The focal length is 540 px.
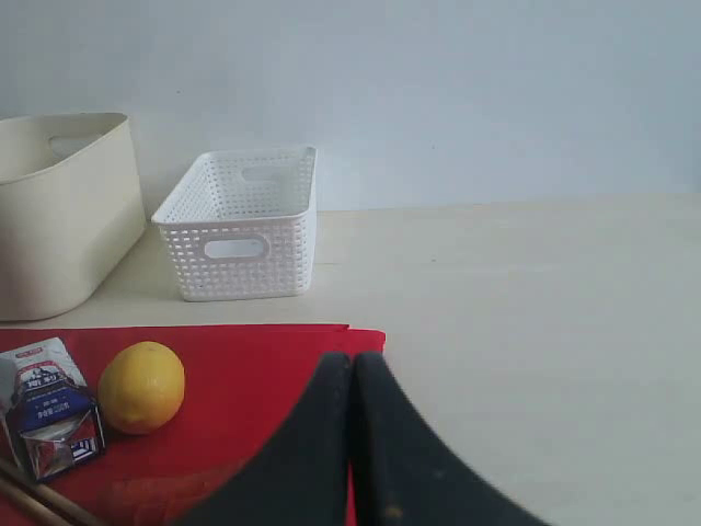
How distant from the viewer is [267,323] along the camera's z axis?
1.615ft

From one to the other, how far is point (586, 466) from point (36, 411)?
1.116 ft

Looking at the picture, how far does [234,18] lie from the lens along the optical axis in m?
0.605

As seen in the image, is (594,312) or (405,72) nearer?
(594,312)

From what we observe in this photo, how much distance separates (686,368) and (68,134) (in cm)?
69.6

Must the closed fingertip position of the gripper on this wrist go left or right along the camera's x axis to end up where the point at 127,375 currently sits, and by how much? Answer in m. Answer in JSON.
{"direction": "left", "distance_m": 0.146}

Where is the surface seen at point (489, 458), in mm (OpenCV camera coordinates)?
(89, 139, 346)

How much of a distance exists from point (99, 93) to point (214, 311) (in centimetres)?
32.7

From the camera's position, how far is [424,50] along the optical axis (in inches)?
24.12

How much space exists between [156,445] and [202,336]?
107 mm

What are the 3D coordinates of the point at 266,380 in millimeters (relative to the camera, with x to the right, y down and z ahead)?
(-62, 106, 411)

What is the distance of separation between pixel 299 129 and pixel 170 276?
0.233 m

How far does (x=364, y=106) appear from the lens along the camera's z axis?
645 millimetres

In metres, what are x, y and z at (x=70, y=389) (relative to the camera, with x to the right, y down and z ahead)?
(-0.180, 0.096, 0.353)

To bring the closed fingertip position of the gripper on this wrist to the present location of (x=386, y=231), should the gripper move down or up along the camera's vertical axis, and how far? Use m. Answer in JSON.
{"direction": "up", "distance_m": 0.045}

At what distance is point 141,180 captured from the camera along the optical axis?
0.699m

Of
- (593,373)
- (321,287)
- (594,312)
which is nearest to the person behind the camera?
(593,373)

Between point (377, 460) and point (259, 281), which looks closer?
point (377, 460)

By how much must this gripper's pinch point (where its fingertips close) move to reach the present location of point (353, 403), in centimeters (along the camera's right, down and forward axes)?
(-0.1, -0.4, -2.3)

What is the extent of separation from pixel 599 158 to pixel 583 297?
24.6 centimetres

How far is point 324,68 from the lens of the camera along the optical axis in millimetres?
626

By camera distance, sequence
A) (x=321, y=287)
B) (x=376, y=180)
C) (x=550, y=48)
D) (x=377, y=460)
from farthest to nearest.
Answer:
(x=376, y=180), (x=550, y=48), (x=321, y=287), (x=377, y=460)

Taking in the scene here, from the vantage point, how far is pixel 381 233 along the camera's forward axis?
63.8 cm

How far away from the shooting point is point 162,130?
2.197 ft

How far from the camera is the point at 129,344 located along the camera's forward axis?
45.7 cm

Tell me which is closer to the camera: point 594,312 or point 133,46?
point 594,312

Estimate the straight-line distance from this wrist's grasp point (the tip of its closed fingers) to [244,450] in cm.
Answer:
26.9
